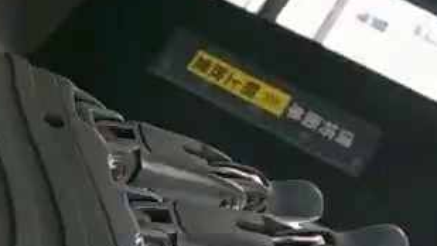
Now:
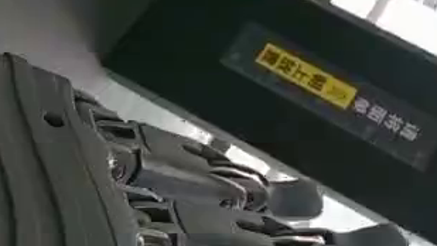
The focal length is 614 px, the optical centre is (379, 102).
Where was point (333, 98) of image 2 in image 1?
[266, 105]
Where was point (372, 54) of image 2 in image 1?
[309, 63]
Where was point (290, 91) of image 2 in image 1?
[221, 98]
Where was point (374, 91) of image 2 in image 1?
[309, 98]
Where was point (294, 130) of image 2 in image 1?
[227, 139]
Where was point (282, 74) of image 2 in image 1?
[214, 81]
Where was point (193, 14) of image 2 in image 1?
[120, 21]
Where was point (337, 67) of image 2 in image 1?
[272, 75]
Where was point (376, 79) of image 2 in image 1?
[312, 87]
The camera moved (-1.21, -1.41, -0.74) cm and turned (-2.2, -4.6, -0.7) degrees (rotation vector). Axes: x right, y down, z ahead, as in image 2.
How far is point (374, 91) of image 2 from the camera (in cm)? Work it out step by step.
Match in image 1: (309, 98)
Lens distortion: small
Corrected for the turn = (309, 98) rotated by (2.2, 4.6, 0.7) degrees = (359, 74)
Disparity in y = 74 - 91 = -17 px
Pixels from centre = 74 - 102 = -28 px
Depth = (focal length * move down - pixels from centre * move ahead) / disparity = (614 * (-1.41) - (-28) * (-0.74)) / (-17) = (-865.74 - 20.72) / (-17) = -886.46 / (-17) = 52.1 cm
